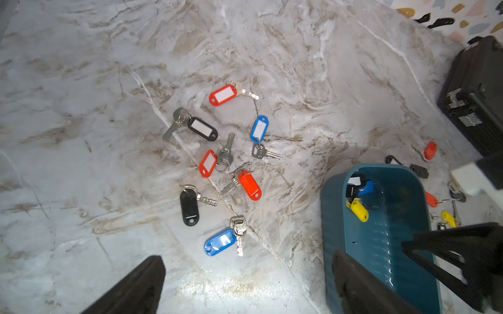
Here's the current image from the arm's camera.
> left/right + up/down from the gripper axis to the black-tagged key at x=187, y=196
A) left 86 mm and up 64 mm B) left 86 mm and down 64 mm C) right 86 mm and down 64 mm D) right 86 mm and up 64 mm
B
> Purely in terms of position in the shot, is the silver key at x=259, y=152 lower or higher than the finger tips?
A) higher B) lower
A
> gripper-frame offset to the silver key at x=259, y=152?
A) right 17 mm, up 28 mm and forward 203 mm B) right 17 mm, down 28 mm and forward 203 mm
B
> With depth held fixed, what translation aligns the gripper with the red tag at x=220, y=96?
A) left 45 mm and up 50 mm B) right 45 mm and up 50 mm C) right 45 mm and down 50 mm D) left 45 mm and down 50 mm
A
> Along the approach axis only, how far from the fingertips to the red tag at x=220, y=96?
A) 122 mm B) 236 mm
B
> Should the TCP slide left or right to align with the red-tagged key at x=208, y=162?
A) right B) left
B
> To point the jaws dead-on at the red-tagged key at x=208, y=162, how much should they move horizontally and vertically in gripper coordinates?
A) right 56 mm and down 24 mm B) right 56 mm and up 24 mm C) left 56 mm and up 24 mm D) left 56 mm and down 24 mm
D
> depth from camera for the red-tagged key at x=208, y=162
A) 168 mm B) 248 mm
B
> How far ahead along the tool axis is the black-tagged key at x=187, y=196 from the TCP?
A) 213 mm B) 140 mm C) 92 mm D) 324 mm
B
